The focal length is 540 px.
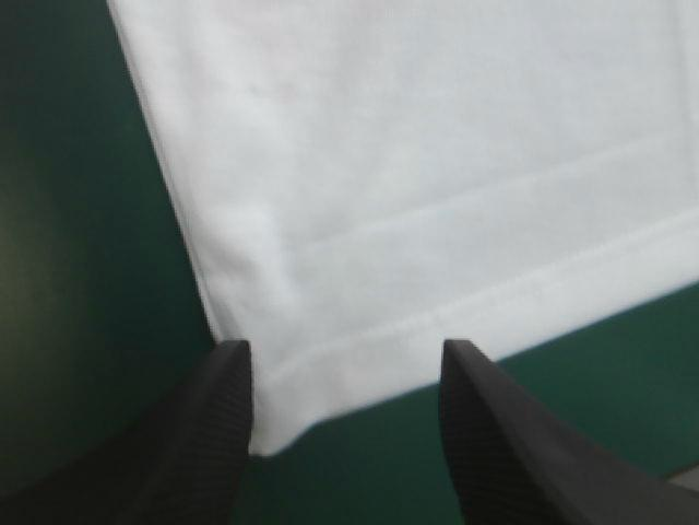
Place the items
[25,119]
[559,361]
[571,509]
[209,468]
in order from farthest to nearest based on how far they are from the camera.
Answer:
1. [559,361]
2. [25,119]
3. [209,468]
4. [571,509]

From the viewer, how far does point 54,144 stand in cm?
13.7

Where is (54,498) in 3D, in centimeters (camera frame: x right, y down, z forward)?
(-3.3, 3.0, 6.3)

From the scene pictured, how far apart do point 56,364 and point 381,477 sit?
4.00 inches

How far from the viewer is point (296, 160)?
150mm

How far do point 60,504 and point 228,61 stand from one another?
111mm

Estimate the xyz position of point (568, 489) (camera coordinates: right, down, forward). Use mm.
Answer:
(27, 30, 65)

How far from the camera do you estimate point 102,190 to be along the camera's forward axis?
141 millimetres

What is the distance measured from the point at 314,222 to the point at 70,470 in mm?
94

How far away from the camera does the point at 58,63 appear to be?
0.13 meters

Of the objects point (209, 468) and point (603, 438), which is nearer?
point (209, 468)

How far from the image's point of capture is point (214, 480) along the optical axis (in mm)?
92

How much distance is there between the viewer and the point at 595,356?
0.18m

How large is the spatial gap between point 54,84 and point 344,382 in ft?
0.37

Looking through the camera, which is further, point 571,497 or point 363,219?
point 363,219

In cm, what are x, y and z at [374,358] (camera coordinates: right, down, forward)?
(0.9, 3.7, 16.4)

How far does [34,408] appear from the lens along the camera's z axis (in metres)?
0.14

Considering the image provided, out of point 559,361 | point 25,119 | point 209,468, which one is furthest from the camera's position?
point 559,361

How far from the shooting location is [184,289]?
0.15m

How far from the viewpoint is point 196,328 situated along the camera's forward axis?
0.496 feet

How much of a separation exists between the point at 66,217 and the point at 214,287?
41 millimetres

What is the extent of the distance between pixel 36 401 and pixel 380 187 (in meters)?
0.11
